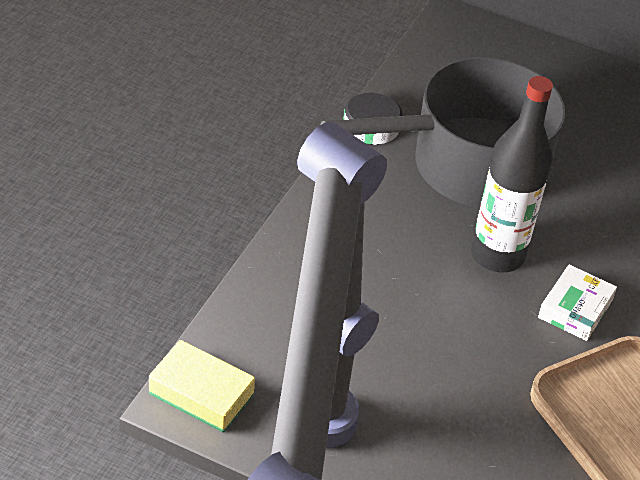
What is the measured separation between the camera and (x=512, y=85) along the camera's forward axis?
221.0 cm

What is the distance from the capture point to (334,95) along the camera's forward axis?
3.429 m

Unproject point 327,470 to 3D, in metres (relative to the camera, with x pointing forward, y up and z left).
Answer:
(1.791, -0.274, -0.009)

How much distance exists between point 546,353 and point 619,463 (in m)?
0.186

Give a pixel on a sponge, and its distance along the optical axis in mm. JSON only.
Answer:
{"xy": [201, 386], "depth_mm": 1818}

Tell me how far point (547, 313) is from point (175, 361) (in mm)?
498

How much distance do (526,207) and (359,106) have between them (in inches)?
14.17

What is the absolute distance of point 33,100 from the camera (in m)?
3.324

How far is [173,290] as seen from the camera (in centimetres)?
296.8

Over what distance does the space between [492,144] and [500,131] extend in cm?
3.4

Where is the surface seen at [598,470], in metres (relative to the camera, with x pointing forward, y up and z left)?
(1.805, -0.276, -0.334)

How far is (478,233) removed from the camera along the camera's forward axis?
6.662 feet

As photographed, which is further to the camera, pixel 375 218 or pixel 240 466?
pixel 375 218

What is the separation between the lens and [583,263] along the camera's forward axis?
207.4cm

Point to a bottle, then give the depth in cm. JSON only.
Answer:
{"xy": [515, 185], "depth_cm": 193.2}

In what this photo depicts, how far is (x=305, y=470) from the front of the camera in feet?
4.270

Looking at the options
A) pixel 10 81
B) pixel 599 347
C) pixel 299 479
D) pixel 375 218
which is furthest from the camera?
pixel 10 81

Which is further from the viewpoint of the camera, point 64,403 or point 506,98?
point 64,403

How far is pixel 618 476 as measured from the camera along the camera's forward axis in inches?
71.66
